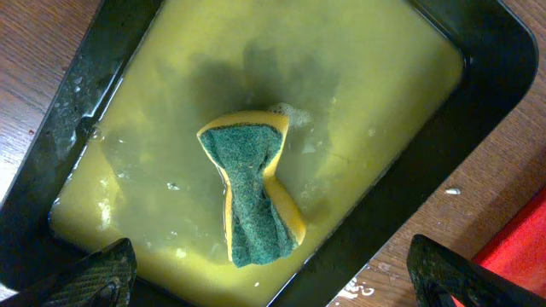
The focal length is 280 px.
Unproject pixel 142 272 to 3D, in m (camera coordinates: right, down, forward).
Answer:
(-0.098, 0.088, 0.204)

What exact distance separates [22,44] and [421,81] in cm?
23.9

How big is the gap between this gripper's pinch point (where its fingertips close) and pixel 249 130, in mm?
70

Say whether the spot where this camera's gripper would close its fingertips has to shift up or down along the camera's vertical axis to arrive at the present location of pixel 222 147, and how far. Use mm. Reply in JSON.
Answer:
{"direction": "up", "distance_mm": 37}

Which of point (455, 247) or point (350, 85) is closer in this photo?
point (350, 85)

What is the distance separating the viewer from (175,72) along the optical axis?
16.4 centimetres

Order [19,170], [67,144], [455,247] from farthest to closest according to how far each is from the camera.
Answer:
[455,247], [67,144], [19,170]

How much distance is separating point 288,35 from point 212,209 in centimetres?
12.3

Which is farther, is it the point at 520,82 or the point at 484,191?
the point at 484,191

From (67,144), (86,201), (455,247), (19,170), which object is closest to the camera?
(19,170)

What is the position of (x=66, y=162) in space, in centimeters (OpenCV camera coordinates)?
(-12.8, 0.5, 17.0)

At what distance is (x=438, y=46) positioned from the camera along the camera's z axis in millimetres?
167

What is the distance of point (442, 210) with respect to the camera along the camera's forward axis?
0.678 ft

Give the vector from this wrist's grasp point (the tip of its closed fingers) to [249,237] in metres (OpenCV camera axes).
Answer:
(-0.014, 0.017, 0.072)

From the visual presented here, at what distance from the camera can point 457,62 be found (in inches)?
6.70

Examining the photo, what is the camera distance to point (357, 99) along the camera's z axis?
0.175 metres

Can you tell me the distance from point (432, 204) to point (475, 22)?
123mm

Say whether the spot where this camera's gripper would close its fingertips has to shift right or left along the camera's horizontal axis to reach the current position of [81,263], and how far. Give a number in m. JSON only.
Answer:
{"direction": "left", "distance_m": 0.049}

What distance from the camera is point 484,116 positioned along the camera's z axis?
0.149 meters

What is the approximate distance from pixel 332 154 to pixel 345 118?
25 mm

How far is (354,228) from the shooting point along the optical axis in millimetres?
186

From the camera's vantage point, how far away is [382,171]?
0.622 ft

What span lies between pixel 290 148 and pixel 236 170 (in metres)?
0.045

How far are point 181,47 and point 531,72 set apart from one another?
18.3 cm

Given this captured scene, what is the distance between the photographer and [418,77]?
0.564ft

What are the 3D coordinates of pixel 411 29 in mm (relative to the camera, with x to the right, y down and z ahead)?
(82, -74, 164)
